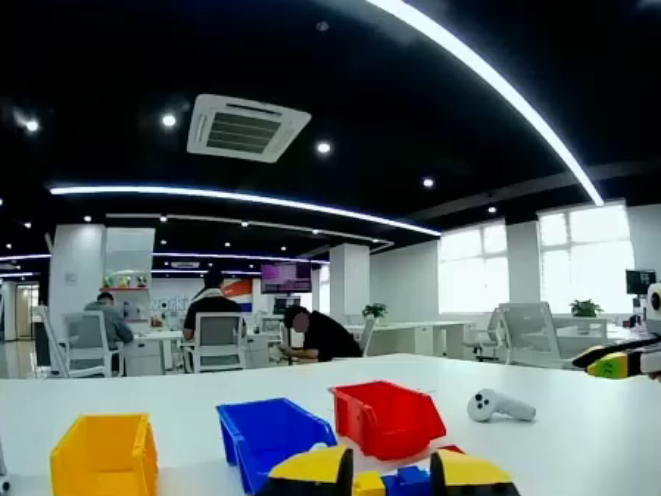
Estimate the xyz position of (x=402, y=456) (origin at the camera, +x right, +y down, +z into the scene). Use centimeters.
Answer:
(9.3, 28.6, 34.9)

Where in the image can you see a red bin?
(387, 418)

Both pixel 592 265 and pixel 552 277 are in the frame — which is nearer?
pixel 592 265

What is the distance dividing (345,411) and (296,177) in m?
3.772

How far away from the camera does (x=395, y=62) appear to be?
205.7 centimetres

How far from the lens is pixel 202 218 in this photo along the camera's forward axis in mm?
4906

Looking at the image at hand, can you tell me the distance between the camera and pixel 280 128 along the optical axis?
97.78 inches

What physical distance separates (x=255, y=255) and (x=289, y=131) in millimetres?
3443

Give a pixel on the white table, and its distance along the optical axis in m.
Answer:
(580, 445), 0.271 m

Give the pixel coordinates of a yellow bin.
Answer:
(105, 474)

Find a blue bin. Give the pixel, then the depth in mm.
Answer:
(274, 434), 392 mm

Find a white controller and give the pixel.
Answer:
(499, 405)

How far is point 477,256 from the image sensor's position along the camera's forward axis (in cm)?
492.8

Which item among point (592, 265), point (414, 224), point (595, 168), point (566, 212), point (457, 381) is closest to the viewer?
point (457, 381)

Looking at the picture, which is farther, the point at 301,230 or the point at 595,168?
the point at 301,230

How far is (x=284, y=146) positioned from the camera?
9.117 feet

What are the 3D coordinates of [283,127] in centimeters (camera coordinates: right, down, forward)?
(-41.9, -102.4, 247.0)

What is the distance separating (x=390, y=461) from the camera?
1.129 ft

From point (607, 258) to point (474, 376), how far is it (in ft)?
13.141

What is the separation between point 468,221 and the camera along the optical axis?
506.9cm

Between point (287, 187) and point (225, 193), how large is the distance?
2.807 feet

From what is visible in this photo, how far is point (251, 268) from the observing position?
5.680 metres
